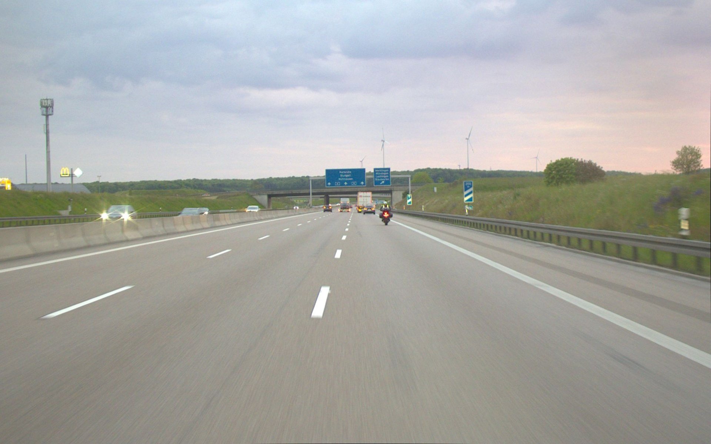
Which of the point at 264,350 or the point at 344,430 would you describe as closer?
the point at 344,430

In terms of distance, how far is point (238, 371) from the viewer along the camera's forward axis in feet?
36.3

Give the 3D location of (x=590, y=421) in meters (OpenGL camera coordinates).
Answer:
(1.62, -1.38, -8.65)

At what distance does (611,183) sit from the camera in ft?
188

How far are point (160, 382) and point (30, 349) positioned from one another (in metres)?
2.72

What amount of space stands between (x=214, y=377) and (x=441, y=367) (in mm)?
2090

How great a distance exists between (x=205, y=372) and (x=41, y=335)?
3.65 metres

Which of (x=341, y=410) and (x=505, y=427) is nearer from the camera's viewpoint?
(x=505, y=427)

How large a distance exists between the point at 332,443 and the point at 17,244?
26.0 m

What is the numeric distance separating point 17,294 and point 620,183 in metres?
37.9

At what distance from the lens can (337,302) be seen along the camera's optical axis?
18515mm

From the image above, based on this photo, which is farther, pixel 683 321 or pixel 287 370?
pixel 683 321

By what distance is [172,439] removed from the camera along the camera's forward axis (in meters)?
7.95

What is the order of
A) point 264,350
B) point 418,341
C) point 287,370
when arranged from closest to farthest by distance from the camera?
point 287,370 < point 264,350 < point 418,341

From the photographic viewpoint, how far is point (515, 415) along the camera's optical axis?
29.1ft

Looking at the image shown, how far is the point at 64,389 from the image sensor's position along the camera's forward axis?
10.1 metres

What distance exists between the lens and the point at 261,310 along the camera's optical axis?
17024 millimetres

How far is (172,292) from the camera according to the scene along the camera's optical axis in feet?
67.0

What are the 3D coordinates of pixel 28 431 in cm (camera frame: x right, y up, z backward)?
(-214, -140, -836)

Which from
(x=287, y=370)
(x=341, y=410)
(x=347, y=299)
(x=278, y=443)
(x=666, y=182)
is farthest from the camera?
(x=666, y=182)

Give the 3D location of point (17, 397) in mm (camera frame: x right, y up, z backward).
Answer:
(-2538, -1350, -9602)

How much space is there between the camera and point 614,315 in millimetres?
16596

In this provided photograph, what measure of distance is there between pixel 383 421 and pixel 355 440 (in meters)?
0.72
